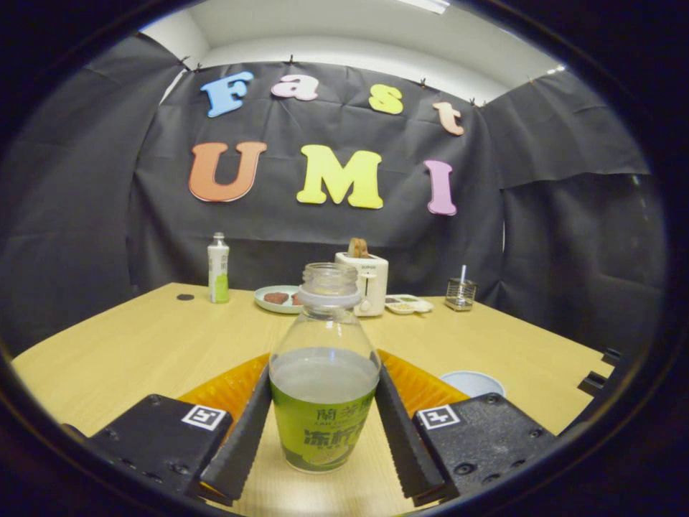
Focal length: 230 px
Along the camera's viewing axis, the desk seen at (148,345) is 240 mm out.
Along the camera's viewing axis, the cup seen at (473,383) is 169 mm out.
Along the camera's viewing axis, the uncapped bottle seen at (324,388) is 92 mm out.
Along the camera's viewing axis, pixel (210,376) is 217 mm out.
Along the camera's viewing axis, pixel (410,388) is 95 mm out.
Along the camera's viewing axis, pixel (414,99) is 926 mm out.
